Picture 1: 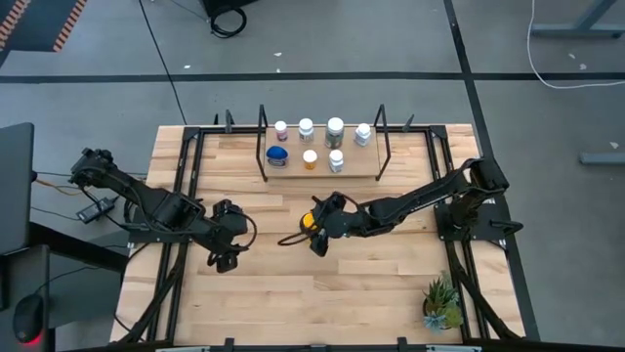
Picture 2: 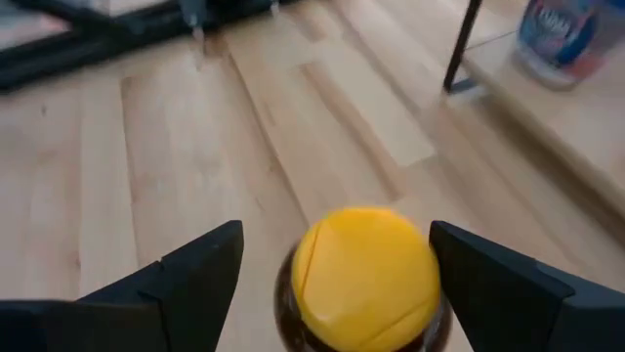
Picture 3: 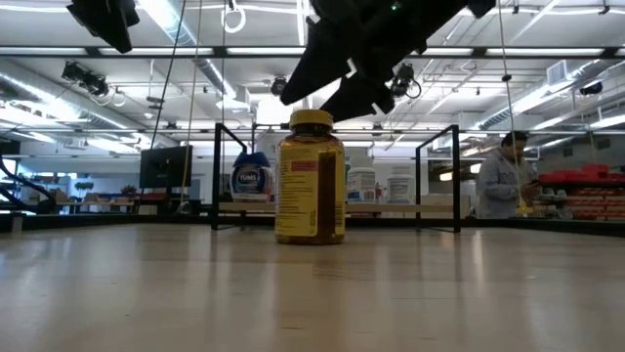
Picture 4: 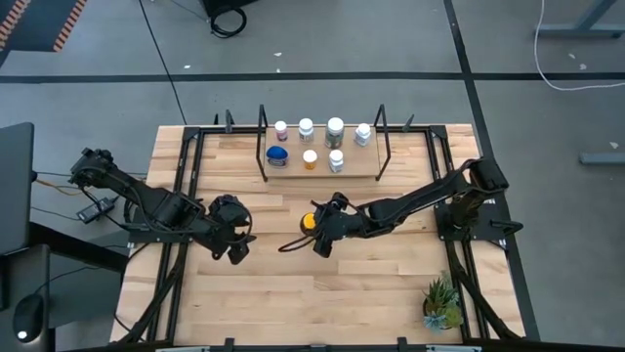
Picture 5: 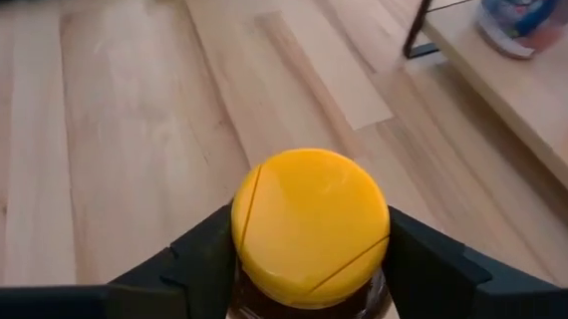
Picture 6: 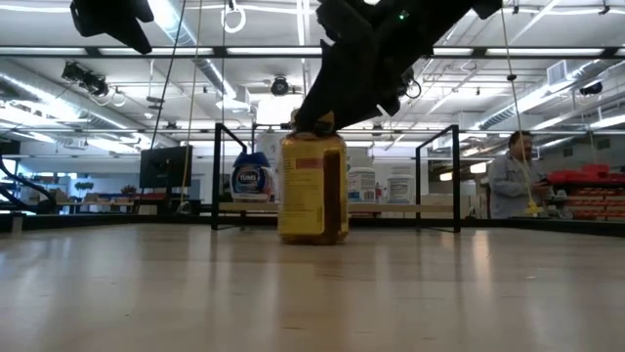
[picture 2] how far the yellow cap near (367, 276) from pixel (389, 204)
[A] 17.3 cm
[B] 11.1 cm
A
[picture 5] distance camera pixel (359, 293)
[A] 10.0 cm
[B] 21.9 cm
A
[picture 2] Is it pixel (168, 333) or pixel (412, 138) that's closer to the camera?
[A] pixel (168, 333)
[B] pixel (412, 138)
A
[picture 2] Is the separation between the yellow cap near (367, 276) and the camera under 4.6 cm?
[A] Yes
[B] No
B
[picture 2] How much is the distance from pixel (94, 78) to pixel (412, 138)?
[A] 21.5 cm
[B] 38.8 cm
B
